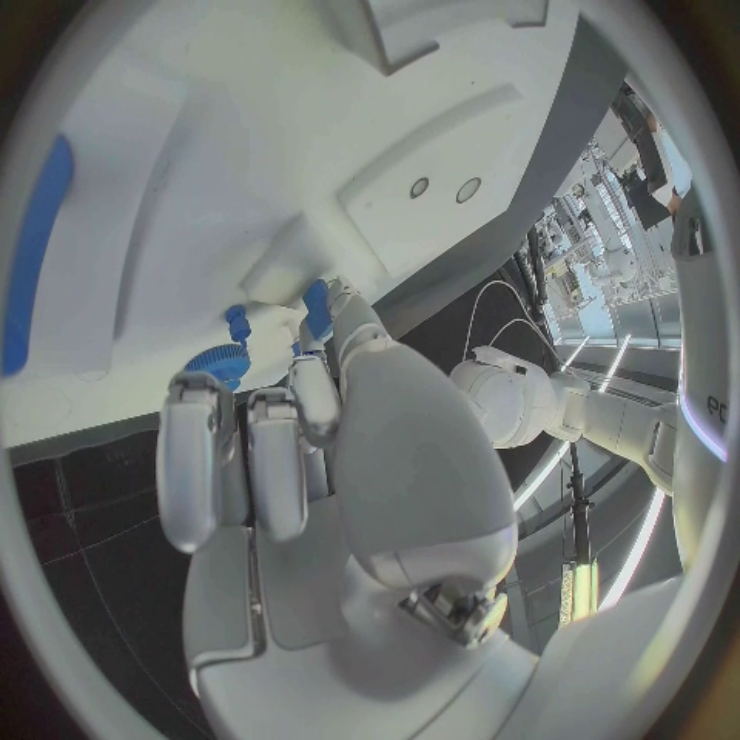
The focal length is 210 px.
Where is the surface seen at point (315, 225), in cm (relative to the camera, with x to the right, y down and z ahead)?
(-2.5, -5.9, 9.7)

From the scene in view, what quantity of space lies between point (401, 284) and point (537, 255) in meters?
0.564

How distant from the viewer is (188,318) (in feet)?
0.313

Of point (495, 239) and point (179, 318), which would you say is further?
point (495, 239)

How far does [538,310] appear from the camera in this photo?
1.755 feet

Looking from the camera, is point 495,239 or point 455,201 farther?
point 495,239

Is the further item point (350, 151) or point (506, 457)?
point (506, 457)

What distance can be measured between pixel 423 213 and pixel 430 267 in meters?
0.131

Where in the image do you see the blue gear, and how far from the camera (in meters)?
[216, 366], 0.138 meters

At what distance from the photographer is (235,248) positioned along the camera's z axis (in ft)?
0.266

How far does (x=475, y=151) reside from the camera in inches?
3.39

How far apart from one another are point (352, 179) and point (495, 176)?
0.121 metres

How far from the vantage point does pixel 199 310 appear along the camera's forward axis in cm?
9.7

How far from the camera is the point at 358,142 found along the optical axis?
6.8cm

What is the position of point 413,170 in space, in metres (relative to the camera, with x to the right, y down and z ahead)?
(0.026, -0.081, 0.087)

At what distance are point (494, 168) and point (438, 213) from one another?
0.052 m

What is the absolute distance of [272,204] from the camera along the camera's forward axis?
74 mm

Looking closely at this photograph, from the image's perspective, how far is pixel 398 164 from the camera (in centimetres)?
8.0
